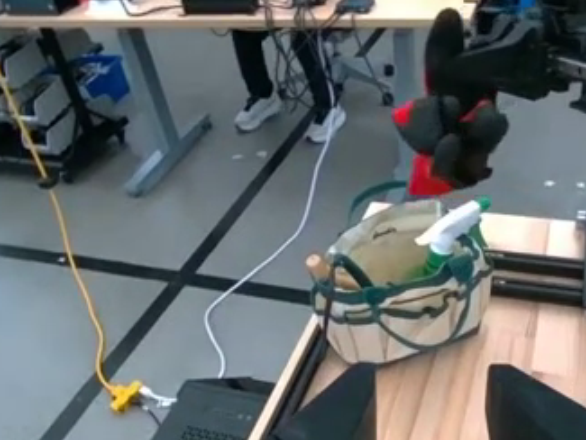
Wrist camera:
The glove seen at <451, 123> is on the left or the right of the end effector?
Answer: Right.
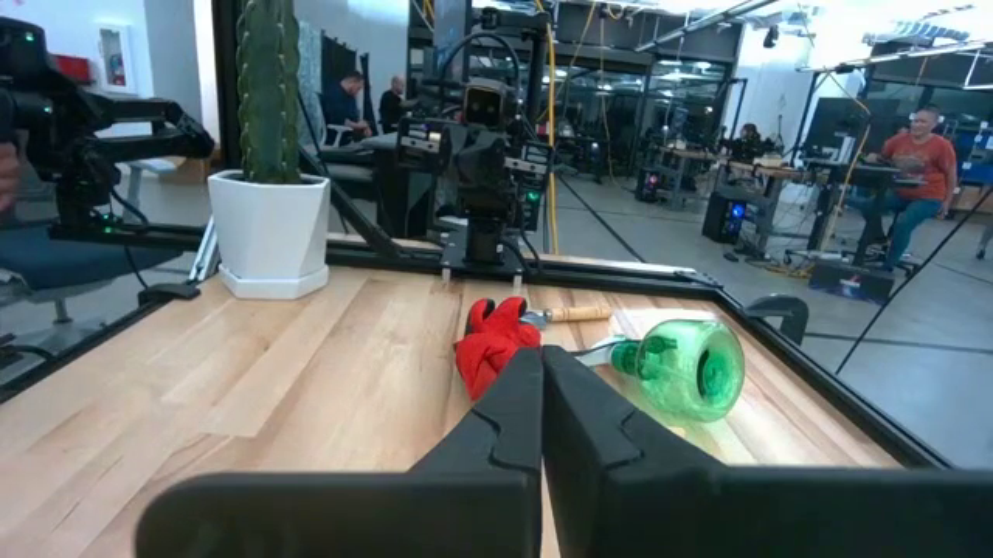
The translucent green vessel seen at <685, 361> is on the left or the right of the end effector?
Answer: Right.
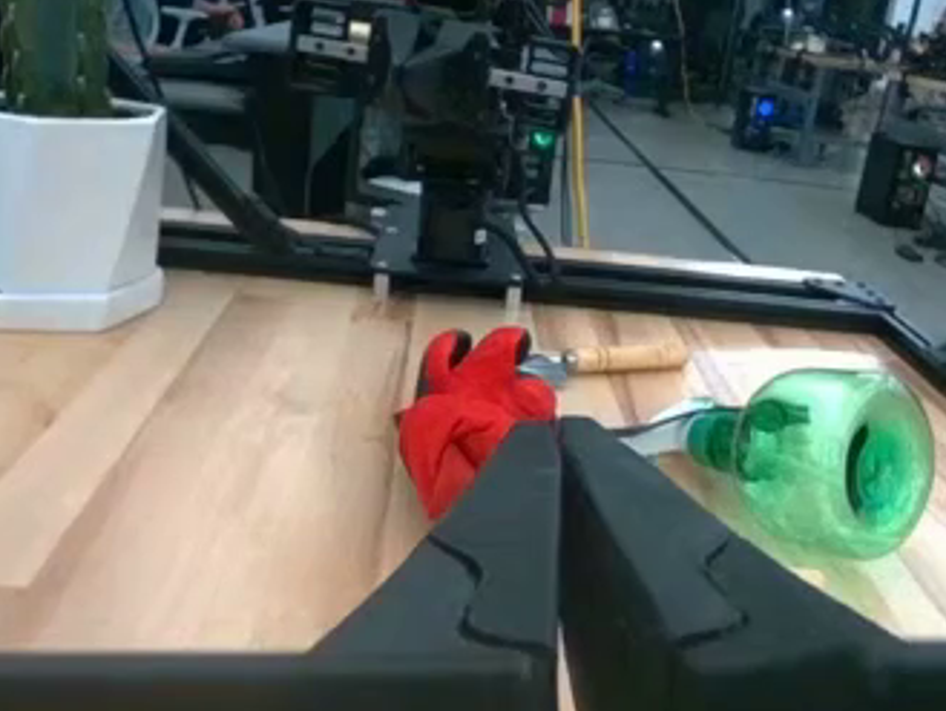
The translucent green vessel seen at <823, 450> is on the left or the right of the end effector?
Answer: Right.
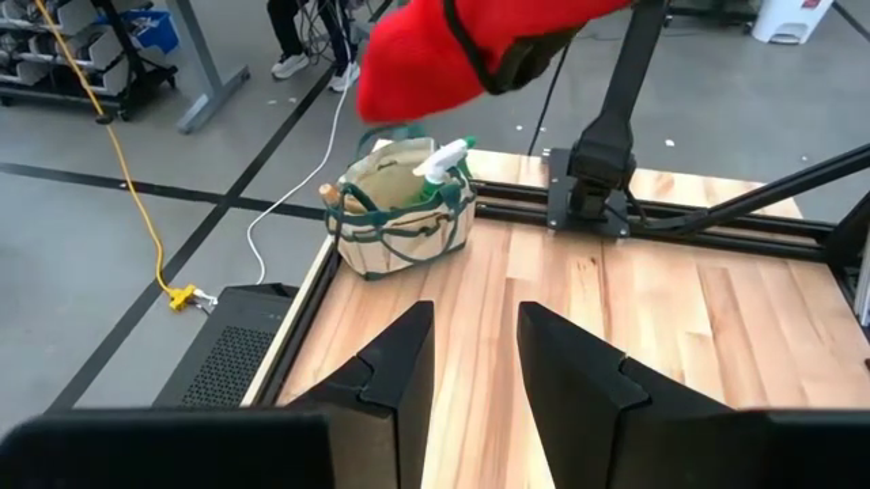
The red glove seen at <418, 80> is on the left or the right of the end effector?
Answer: Left.
